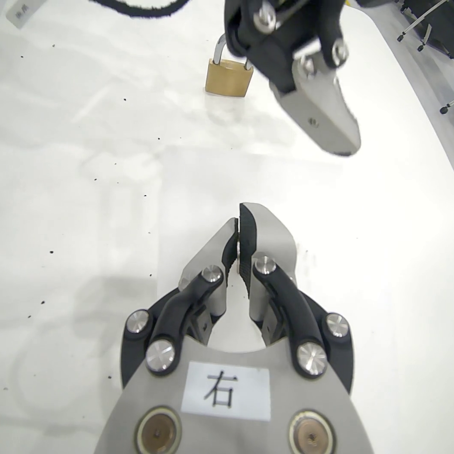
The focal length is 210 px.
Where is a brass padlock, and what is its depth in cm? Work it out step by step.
Position in the image: (228, 79)
Edges: (209, 62), (252, 72)
Span in the image = sqrt((252 - 209)^2 + (72 - 62)^2) = 44 px
Physical span: about 4.4 cm
Depth = focal length * physical span / span in the image = 210 * 4.4 / 44 = 21.0 cm
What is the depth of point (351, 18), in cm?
36.0
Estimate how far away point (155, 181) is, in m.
0.174
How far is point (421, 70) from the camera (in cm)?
207.9
